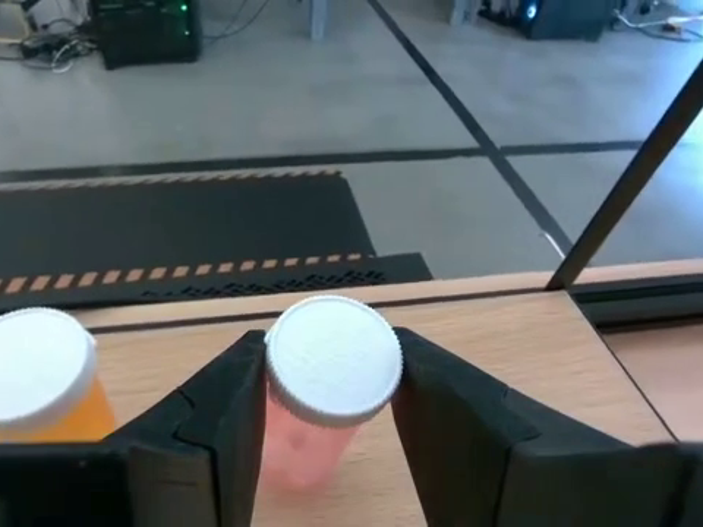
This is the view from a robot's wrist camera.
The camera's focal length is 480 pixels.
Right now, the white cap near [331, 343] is 2cm from the gripper tips.
